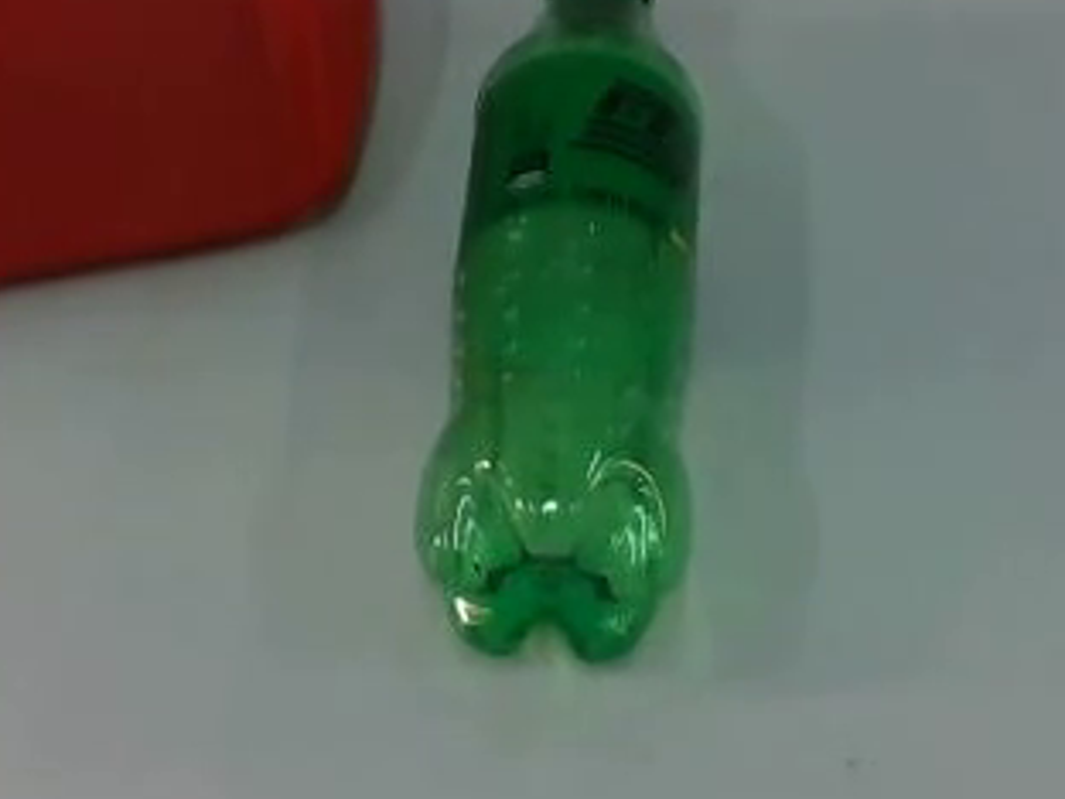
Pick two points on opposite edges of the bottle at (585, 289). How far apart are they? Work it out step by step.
Actual span ≈ 5.7 cm
Endpoints: (454, 286), (690, 292)
Span in pixels = sqrt((690 - 454)^2 + (292 - 286)^2) = 236 px
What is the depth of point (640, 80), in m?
0.53
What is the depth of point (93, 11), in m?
0.65
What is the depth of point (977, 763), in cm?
46.2
